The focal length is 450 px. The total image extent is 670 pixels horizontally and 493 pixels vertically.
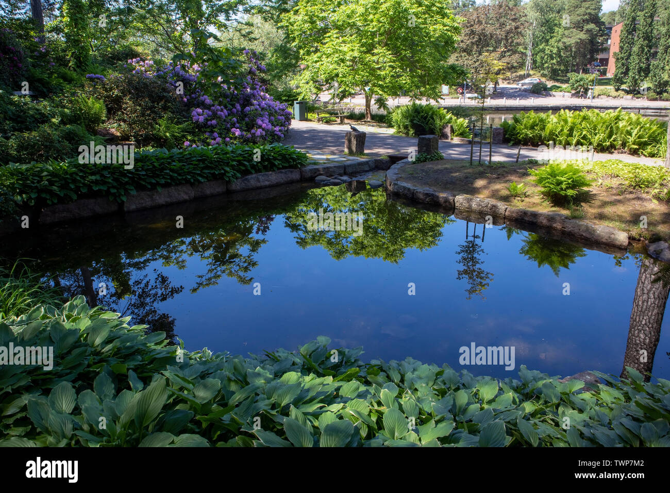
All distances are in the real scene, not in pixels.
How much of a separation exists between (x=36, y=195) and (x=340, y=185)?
5892 millimetres

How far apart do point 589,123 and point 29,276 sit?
13.2 m

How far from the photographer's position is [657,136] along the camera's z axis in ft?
37.6

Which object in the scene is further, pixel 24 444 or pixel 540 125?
pixel 540 125

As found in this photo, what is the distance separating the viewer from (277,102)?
14.2 meters

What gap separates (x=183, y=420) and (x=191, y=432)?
0.14 metres

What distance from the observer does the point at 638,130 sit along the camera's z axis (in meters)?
11.5

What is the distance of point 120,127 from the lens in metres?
10.1

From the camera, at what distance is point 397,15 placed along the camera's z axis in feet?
57.2

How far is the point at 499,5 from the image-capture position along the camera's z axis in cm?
4822

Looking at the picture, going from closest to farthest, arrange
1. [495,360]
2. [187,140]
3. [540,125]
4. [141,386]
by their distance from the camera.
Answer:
[141,386]
[495,360]
[187,140]
[540,125]

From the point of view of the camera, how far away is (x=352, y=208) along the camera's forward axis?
27.6ft

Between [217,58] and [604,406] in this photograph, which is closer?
[604,406]

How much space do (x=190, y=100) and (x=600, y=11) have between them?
63274mm

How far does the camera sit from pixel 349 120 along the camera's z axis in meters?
21.0

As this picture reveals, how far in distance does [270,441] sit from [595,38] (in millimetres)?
67401

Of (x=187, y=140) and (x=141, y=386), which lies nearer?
(x=141, y=386)

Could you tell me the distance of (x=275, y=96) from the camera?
2092cm

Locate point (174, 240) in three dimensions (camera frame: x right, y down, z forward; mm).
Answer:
(-2388, -96, 6742)

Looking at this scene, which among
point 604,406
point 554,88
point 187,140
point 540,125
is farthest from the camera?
point 554,88

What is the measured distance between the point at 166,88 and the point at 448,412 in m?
11.2

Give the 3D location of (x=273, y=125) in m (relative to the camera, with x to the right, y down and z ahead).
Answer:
(-1.75, -3.45, 12.86)
